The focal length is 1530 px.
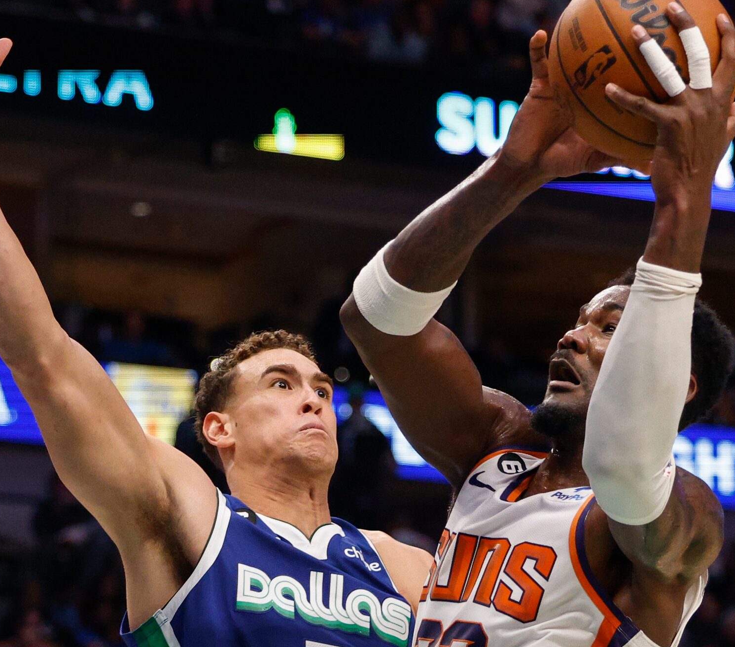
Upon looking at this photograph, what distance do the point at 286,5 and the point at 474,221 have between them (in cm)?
1080

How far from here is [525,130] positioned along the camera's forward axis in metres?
3.32

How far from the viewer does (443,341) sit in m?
3.57

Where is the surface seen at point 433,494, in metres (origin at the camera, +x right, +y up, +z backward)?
(0.64, -1.66, -14.76)

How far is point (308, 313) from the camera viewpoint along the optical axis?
706 inches

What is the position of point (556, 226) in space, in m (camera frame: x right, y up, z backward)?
(2.11, 1.08, -17.07)

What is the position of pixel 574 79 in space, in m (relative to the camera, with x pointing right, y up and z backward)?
(0.42, 0.49, -3.11)

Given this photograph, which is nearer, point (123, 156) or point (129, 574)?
point (129, 574)

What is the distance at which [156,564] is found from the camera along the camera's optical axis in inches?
131

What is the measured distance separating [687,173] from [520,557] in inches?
37.1

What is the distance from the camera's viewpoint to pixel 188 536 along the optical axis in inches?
132

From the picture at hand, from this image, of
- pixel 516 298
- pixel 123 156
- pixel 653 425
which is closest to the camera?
pixel 653 425

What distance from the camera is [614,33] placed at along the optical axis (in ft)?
9.75

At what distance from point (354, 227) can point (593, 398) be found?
1417cm

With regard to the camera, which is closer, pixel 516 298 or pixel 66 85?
pixel 66 85

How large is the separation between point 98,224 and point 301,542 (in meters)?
13.5

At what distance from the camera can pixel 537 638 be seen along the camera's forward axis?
123 inches

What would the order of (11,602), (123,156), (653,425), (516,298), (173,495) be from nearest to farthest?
(653,425) → (173,495) → (11,602) → (123,156) → (516,298)

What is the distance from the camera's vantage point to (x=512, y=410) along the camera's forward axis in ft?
11.9

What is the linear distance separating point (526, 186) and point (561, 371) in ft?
1.34

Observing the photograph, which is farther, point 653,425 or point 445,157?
point 445,157

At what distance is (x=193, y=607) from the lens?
3.29 meters

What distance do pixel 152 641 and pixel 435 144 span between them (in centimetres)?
951
